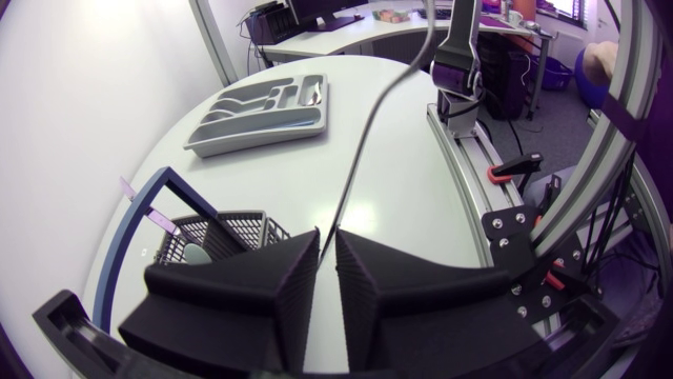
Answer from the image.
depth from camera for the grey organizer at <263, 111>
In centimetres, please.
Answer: Approx. 54.8cm.
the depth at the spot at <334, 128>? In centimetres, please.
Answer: Approx. 51.6cm.
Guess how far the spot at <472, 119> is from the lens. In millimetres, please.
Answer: Approx. 357mm.
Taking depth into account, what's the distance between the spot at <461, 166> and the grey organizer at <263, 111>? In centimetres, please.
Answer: Approx. 44.4cm.
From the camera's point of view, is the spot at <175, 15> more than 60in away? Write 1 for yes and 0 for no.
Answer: 0
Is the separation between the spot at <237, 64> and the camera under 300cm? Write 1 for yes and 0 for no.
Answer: 1
